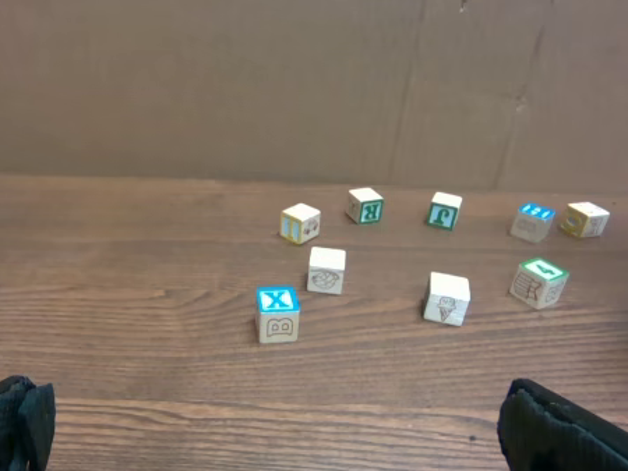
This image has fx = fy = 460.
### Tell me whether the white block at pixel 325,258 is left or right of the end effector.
Right

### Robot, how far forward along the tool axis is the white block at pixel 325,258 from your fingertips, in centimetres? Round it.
Approximately 28 centimetres

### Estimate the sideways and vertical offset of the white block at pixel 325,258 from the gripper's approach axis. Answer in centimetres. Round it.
Right 6 centimetres, down 11 centimetres

